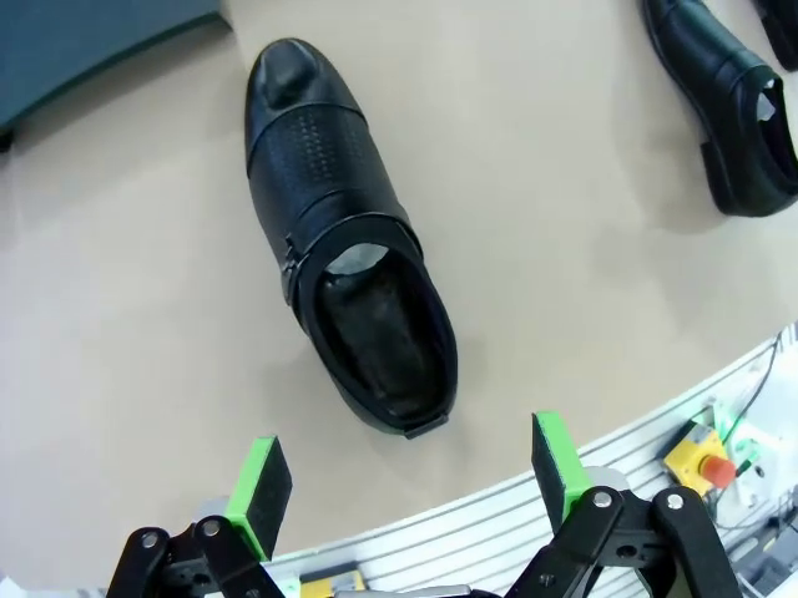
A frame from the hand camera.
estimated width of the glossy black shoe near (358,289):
7.3 cm
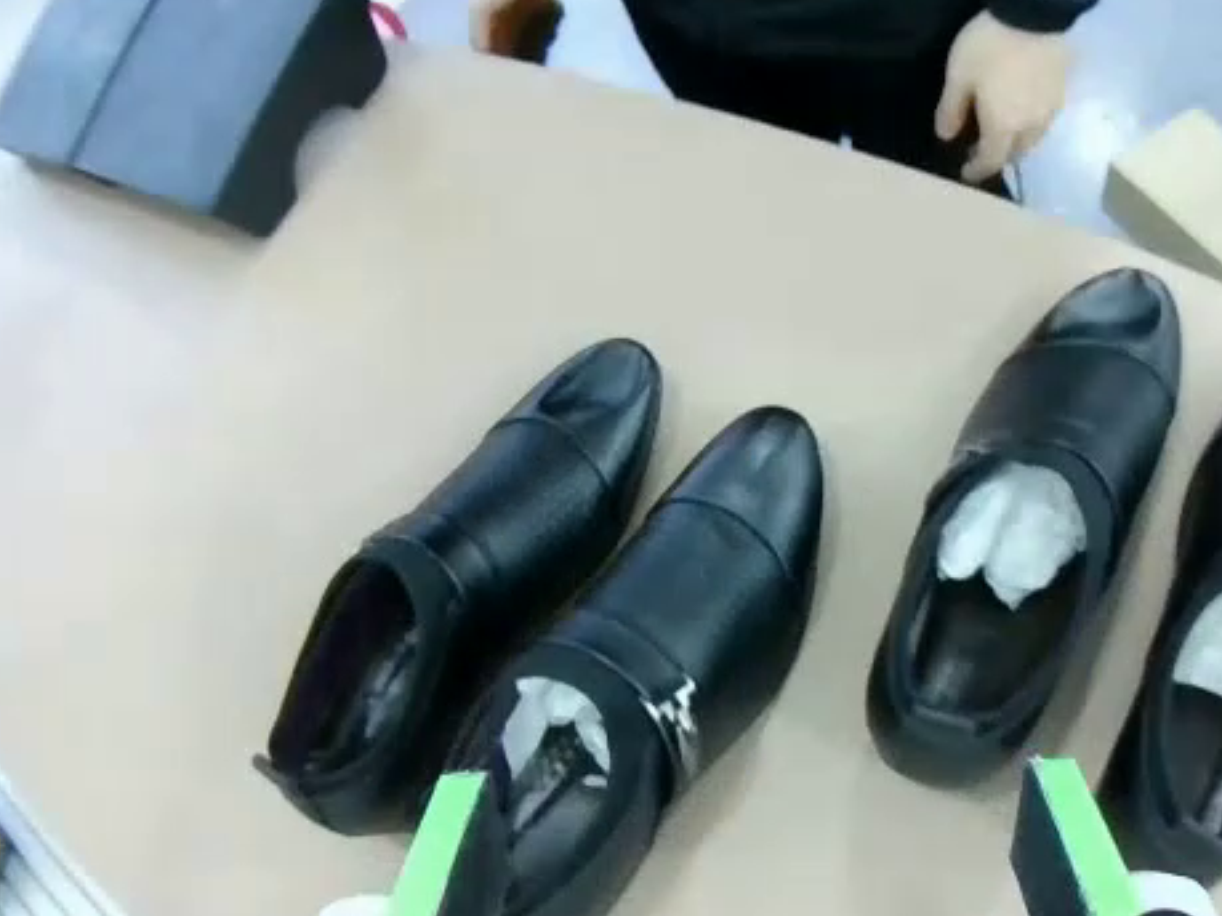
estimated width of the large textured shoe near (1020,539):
7.6 cm
